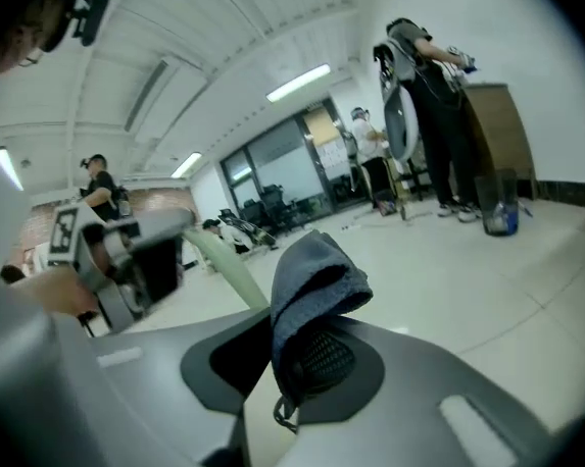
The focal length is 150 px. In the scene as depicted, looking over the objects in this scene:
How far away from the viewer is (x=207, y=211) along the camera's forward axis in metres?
4.385

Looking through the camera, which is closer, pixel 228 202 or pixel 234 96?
pixel 234 96

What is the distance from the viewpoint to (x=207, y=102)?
2.094 meters

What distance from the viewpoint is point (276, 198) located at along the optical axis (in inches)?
124.46

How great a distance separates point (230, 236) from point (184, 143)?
9.187 feet

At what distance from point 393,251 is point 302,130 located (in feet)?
11.570

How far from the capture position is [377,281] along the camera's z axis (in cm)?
56.7

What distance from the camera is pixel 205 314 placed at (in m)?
0.797

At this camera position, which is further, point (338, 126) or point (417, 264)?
point (338, 126)

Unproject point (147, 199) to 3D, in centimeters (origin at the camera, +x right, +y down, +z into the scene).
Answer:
(-378.2, -90.3, 307.7)

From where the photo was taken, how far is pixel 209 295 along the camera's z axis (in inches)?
44.82

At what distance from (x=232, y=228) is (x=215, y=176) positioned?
9.499 feet

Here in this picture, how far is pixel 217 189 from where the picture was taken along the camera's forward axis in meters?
4.057

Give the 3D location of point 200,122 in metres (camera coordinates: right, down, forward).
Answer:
(-1.887, -2.301, 2.494)

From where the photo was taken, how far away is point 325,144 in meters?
3.136

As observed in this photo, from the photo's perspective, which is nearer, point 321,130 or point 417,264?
point 417,264

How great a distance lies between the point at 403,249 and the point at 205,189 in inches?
195.55

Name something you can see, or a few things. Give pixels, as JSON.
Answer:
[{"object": "green handle", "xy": [226, 266]}, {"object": "cloth", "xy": [314, 280]}]
